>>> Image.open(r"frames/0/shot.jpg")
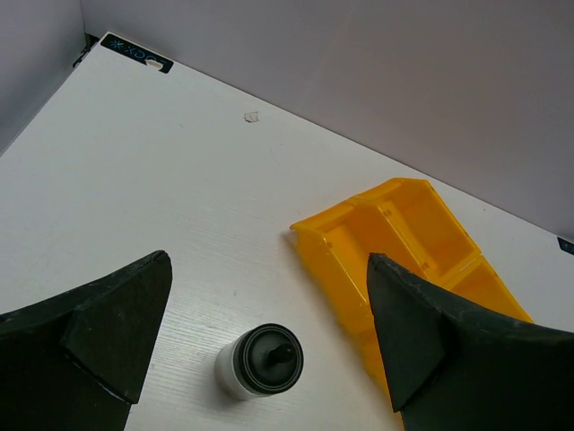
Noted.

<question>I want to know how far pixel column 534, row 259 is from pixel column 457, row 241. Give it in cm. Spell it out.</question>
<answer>Twenty-nine centimetres.</answer>
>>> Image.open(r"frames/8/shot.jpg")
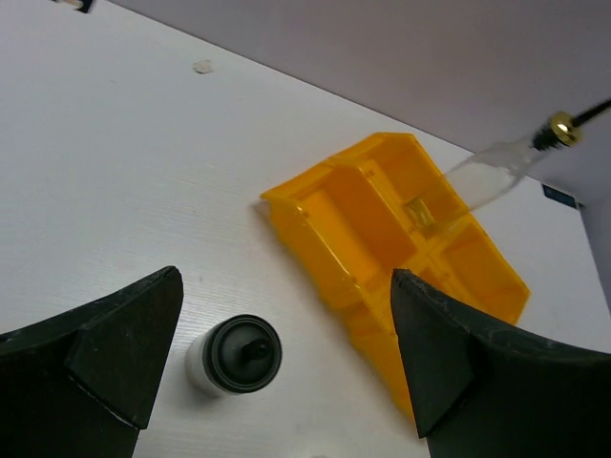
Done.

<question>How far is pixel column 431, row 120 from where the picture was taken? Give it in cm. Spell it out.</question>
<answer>Sixty-six centimetres.</answer>
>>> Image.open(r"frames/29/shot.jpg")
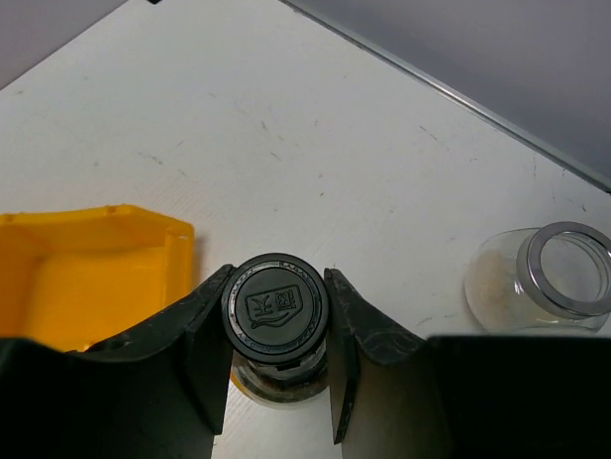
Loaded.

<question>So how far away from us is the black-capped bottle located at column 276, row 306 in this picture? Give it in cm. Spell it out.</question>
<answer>Eleven centimetres.</answer>
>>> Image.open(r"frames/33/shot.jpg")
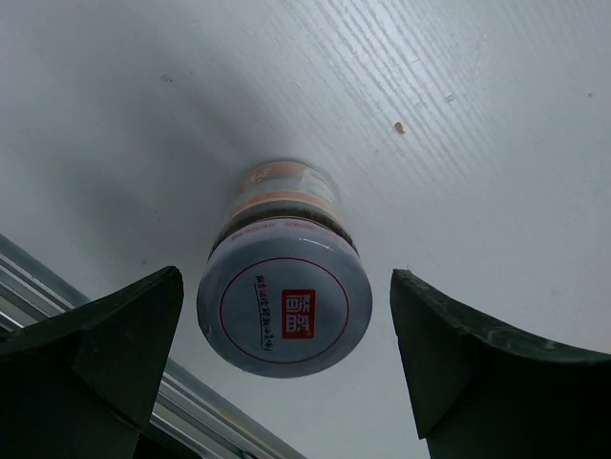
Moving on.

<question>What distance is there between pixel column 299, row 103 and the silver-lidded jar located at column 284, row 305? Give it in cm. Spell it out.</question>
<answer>Eleven centimetres.</answer>
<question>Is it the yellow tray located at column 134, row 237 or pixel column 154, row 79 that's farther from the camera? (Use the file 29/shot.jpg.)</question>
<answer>Pixel column 154, row 79.</answer>
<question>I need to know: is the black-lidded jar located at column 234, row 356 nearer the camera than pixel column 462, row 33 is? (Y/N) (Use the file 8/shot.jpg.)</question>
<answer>Y.</answer>
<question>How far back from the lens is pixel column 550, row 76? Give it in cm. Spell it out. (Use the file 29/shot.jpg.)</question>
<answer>Forty-two centimetres.</answer>
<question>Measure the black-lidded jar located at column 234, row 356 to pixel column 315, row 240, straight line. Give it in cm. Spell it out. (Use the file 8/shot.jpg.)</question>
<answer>Seventeen centimetres.</answer>
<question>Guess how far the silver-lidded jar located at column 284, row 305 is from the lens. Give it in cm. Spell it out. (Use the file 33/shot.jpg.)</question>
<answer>Thirteen centimetres.</answer>
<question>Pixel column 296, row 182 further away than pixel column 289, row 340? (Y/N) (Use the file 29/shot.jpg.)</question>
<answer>Y.</answer>
